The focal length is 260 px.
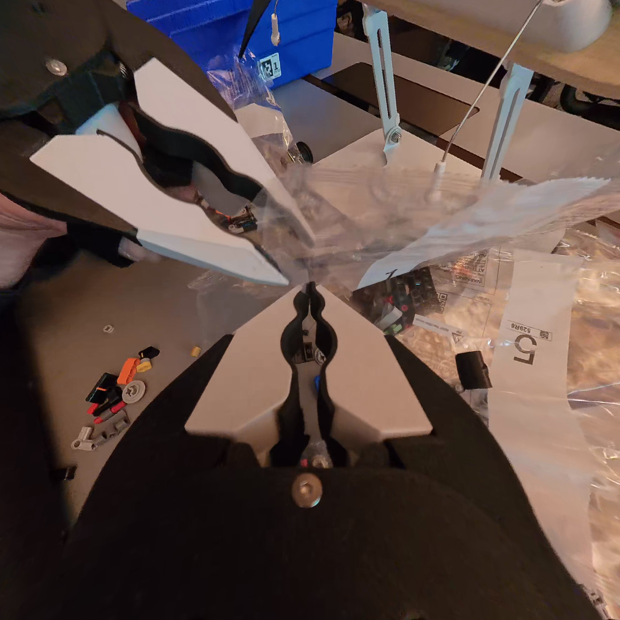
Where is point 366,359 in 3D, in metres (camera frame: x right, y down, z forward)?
(0.018, 0.016, 0.084)

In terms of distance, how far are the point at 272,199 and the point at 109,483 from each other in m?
0.11

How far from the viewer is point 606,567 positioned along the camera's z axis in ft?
0.36

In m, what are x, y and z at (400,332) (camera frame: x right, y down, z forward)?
(0.068, 0.017, 0.193)

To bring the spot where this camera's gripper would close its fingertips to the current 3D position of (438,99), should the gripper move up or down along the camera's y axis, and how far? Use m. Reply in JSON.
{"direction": "up", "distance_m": 0.310}

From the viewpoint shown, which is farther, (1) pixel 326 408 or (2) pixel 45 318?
(2) pixel 45 318

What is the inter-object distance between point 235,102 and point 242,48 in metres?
0.10

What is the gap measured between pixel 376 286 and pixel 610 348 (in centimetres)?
15.9

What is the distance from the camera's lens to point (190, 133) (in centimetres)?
11.3

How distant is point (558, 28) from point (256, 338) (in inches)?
7.25

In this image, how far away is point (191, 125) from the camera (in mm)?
113

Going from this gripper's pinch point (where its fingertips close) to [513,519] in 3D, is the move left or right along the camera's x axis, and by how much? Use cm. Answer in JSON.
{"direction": "right", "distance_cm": 3.8}

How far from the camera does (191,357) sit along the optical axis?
232mm

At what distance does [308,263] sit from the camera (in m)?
0.13

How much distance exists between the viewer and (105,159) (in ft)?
0.33

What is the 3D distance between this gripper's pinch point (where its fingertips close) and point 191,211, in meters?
0.07

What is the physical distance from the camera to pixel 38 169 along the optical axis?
9.2 cm

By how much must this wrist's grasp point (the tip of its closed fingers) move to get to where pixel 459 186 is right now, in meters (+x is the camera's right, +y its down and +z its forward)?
(0.072, -0.044, -0.027)

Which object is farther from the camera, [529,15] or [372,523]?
[529,15]

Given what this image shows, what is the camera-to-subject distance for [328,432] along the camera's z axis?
0.08 metres

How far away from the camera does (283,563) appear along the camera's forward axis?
4.1cm

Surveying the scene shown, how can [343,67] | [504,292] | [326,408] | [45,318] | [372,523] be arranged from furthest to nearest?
1. [343,67]
2. [45,318]
3. [504,292]
4. [326,408]
5. [372,523]

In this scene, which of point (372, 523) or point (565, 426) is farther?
point (565, 426)

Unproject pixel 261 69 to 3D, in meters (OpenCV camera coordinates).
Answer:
(-0.074, -0.370, 0.400)

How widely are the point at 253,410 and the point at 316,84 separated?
1.914 feet

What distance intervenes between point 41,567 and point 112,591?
0.681 ft

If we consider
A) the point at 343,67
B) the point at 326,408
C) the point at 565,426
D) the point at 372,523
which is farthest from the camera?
the point at 343,67
